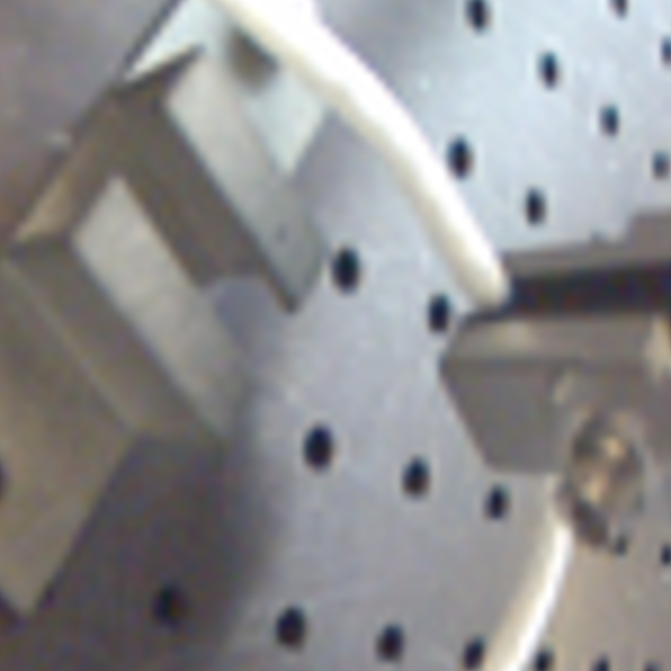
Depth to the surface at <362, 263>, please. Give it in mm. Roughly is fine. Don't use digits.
one hundred sixty-seven millimetres
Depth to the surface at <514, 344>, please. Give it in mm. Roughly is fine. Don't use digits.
one hundred twenty-three millimetres
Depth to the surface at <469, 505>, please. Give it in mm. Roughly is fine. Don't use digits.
one hundred eighty-four millimetres
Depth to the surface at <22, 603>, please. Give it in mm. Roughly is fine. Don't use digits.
one hundred twenty-three millimetres
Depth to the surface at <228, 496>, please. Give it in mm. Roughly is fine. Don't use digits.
one hundred forty-nine millimetres
